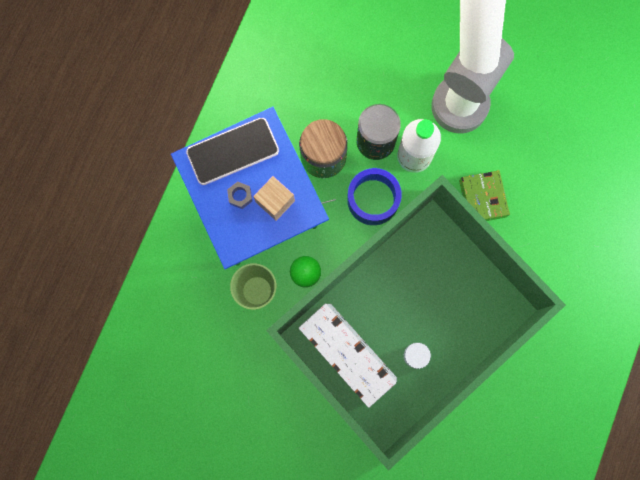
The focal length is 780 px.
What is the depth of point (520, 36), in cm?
149.9
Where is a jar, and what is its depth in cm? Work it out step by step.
Position in the image: (323, 148)
Edges: (323, 119), (323, 177)
Span in pixels = 177 − 119 = 58 px
Real span ≈ 10.9 cm
Depth = focal length × real span / span in pixels = 780 × 10.9 / 58 = 146.6 cm
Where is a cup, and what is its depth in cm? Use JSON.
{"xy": [253, 286], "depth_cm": 141.6}
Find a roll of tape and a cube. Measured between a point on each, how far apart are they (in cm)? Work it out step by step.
Roll of tape: at (382, 178), depth ≈ 142.5 cm
Cube: at (274, 198), depth ≈ 127.7 cm
Difference in the image plane ≈ 19.5 cm
Depth difference = 142.5 − 127.7 = 14.8 cm
Straight-line distance = √(difference in the image plane² + depth difference²) = √(19.5² + 14.8²) = 24.5 cm
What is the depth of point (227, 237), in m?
1.314
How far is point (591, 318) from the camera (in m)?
1.404
